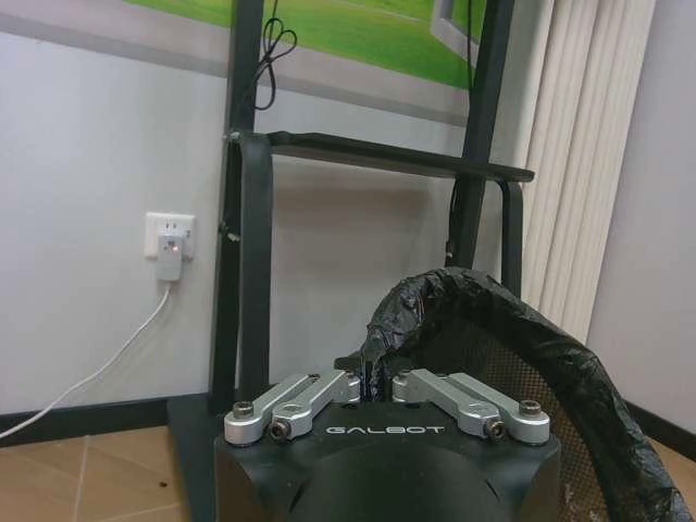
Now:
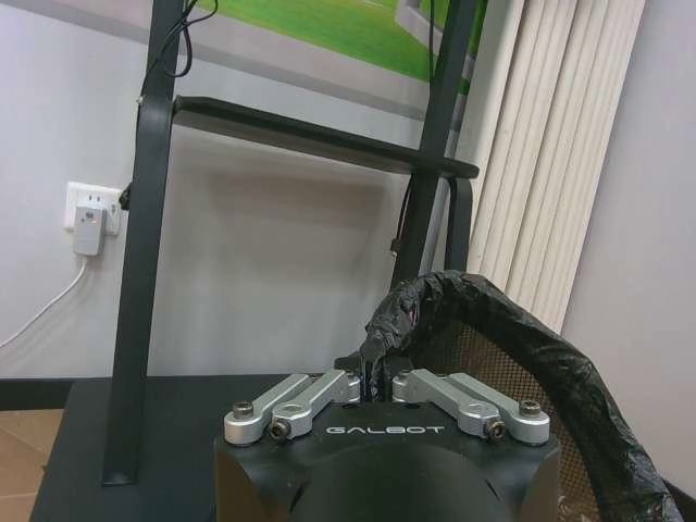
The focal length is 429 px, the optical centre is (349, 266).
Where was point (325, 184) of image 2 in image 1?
[376, 193]
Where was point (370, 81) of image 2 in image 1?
[411, 92]
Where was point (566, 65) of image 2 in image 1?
[590, 66]
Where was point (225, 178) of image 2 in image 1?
[287, 196]
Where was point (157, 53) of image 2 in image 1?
[239, 88]
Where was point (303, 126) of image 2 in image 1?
[393, 150]
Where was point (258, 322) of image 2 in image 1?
[321, 328]
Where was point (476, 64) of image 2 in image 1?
[507, 70]
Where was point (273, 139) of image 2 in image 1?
[348, 160]
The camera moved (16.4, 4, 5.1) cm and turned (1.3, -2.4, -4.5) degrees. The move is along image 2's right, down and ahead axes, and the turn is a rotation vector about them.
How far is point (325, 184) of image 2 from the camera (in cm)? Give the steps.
In image 1: (376, 193)
Lens distortion: small
Corrected for the turn = (376, 193) rotated by (-1.3, 2.4, 4.5) degrees = (399, 206)
Shift in x = 399 - 325 = 74 px
Pixels from centre = 399 - 349 = 50 px
Depth = (focal length * move right - pixels from centre * move ahead) / shift = (429 * 16.4 - 50 * 5.1) / 74 = (7035.6 - 255) / 74 = 6780.6 / 74 = 91.6 cm
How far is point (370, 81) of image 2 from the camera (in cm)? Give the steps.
In image 1: (411, 92)
Lens distortion: small
Corrected for the turn = (411, 92) rotated by (-1.3, 2.4, 4.5) degrees = (442, 108)
Shift in x = 442 - 370 = 72 px
Pixels from centre = 442 - 349 = 93 px
Depth = (focal length * move right - pixels from centre * move ahead) / shift = (429 * 16.4 - 93 * 5.1) / 72 = (7035.6 - 474.3) / 72 = 6561.3 / 72 = 91.1 cm
